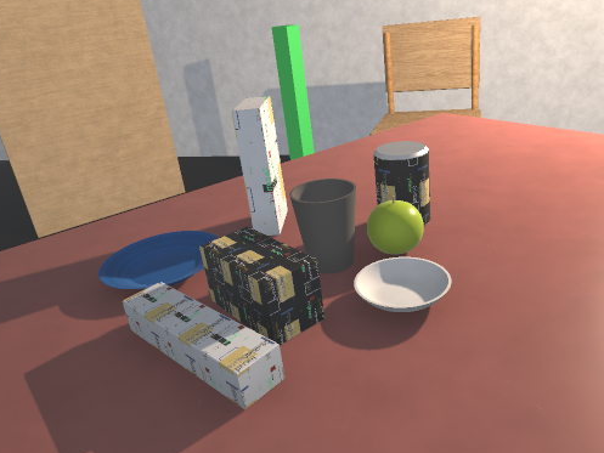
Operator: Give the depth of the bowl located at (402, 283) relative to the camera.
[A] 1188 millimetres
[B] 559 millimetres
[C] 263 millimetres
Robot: B
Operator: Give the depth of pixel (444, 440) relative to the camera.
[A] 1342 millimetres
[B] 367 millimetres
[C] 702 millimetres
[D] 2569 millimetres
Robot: B
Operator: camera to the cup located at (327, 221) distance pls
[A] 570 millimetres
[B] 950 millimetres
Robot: A
